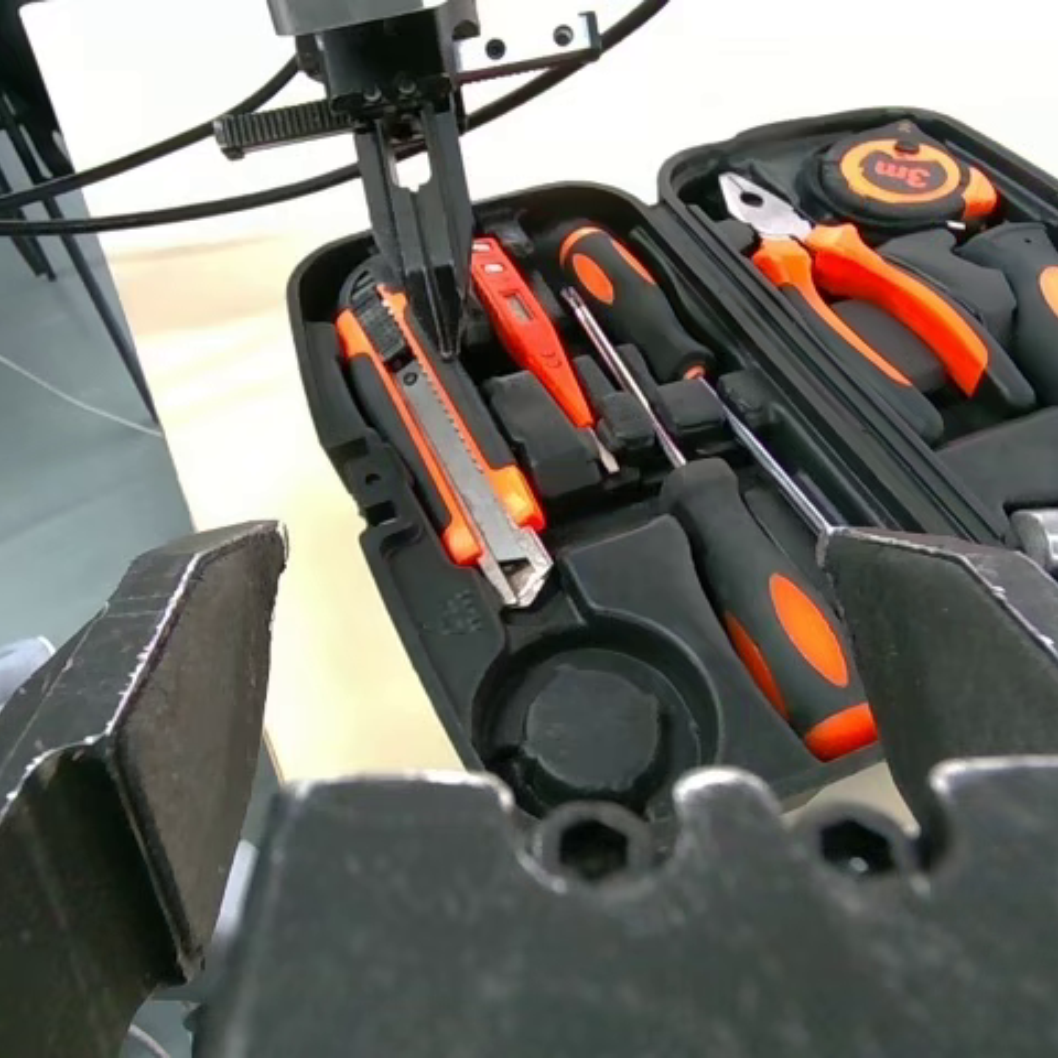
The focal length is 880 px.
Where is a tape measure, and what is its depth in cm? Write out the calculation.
Pixel: (887, 177)
Edges: (817, 188), (970, 167)
Span in the image = √((970 − 817)² + (188 − 167)²) = 154 px
Physical span ≈ 5.9 cm
Depth = focal length × physical span ÷ span in the image = 880 × 5.9 ÷ 154 = 33.7 cm
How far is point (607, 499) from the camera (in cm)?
26.5
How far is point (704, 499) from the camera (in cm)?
24.5
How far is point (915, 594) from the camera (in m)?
0.08
